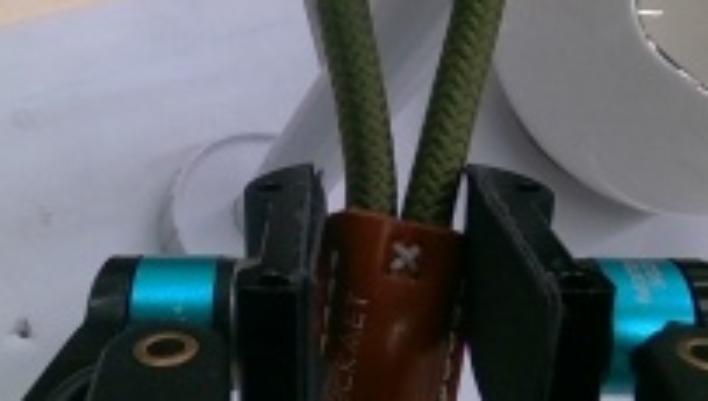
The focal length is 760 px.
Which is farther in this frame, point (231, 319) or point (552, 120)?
point (552, 120)

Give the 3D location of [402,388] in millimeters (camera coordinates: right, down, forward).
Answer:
(6, 24, 95)

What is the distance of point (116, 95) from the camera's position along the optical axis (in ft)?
0.780

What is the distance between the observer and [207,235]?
21.7 centimetres

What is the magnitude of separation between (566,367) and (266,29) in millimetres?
219

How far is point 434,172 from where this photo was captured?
0.330ft

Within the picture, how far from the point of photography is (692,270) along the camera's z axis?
0.085m

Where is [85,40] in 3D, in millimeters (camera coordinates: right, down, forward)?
(-88, -52, 242)

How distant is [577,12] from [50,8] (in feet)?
0.576

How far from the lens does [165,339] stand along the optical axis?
72 millimetres

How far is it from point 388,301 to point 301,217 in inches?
0.63

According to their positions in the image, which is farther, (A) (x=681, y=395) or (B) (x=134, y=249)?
(B) (x=134, y=249)

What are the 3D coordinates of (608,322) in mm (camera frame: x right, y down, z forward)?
(25, 12, 76)

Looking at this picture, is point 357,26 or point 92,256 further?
point 92,256

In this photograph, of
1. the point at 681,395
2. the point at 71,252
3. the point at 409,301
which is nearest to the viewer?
the point at 681,395

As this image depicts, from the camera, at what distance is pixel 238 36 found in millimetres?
267

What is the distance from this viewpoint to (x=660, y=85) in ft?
0.695

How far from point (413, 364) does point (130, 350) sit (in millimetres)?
39

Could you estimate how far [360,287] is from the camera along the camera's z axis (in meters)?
0.095

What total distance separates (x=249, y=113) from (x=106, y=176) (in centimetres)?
5.4

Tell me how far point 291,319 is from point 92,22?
200 millimetres

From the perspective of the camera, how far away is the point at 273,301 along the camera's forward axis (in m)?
0.076

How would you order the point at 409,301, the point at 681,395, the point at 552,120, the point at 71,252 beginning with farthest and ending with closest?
1. the point at 552,120
2. the point at 71,252
3. the point at 409,301
4. the point at 681,395
